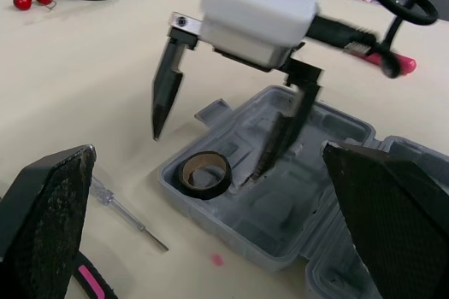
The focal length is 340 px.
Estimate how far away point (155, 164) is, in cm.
29.8
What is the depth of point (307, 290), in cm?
20.0
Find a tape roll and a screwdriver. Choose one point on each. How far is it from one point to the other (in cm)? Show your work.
Tape roll: at (207, 159), depth ≈ 28.9 cm
Screwdriver: at (106, 197), depth ≈ 26.6 cm
Difference in the image plane ≈ 8.6 cm
Depth difference = 28.9 - 26.6 = 2.3 cm
Distance = √(difference in the image plane² + depth difference²) = √(8.6² + 2.3²) = 8.9 cm
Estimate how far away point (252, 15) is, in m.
0.13
